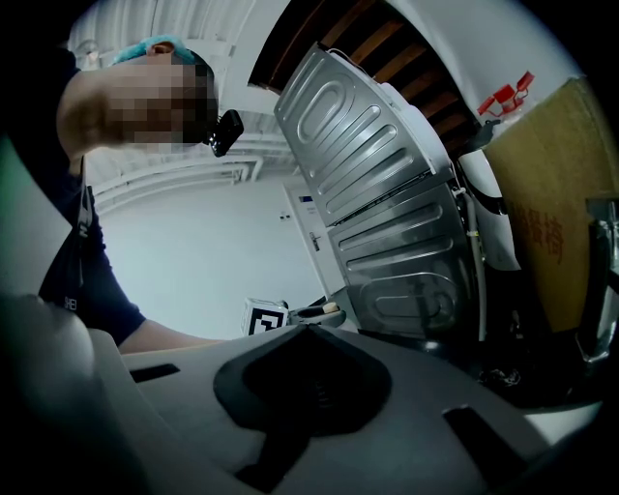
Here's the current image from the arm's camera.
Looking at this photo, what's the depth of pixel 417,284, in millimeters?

Around 418 millimeters.

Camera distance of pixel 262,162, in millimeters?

1824 millimeters from the camera.

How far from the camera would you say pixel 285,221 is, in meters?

2.245 meters, roughly.

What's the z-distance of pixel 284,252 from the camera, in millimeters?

It's 2121 millimeters away.

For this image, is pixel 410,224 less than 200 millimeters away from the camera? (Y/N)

N

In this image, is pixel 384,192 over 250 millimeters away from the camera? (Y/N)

Y

